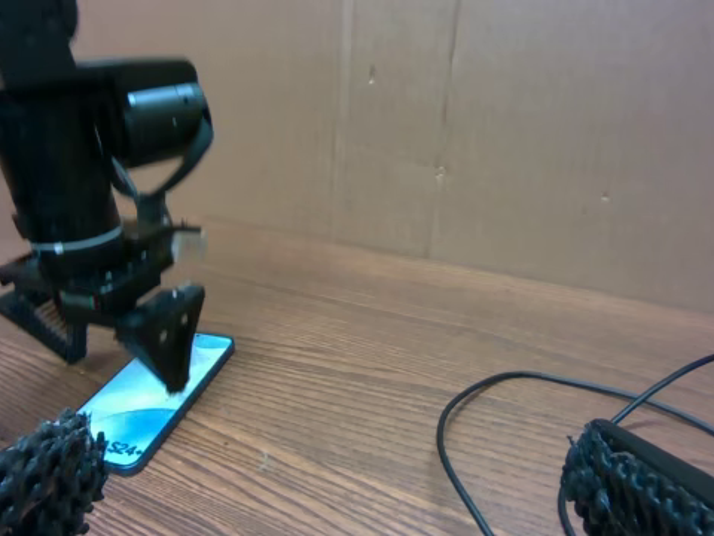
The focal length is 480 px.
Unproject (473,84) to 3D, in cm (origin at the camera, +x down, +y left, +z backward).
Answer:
(-21.6, -13.7, -56.6)

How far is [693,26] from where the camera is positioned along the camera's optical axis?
47.3cm

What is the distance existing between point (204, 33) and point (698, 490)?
2.484ft

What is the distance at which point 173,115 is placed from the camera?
0.994ft

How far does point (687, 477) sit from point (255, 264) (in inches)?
22.82

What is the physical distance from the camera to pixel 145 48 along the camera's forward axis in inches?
28.44

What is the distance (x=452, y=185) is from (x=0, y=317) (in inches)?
20.71

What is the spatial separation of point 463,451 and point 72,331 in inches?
12.17

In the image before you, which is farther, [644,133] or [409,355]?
[644,133]

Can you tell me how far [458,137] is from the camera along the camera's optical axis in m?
0.592

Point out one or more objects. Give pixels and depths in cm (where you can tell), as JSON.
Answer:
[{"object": "cable", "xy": [441, 434]}, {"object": "phone", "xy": [150, 393], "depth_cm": 37.0}, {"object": "brown cardboard wall", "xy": [545, 136], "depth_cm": 55.6}]

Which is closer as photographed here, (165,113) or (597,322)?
(165,113)

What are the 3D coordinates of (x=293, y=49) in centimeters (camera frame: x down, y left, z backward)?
(-28.9, 8.4, -63.5)

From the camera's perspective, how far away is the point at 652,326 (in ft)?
1.694

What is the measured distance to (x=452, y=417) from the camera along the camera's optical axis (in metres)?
0.375

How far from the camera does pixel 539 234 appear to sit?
0.594m

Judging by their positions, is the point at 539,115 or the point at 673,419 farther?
the point at 539,115

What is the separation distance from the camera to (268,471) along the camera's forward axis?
1.052 feet
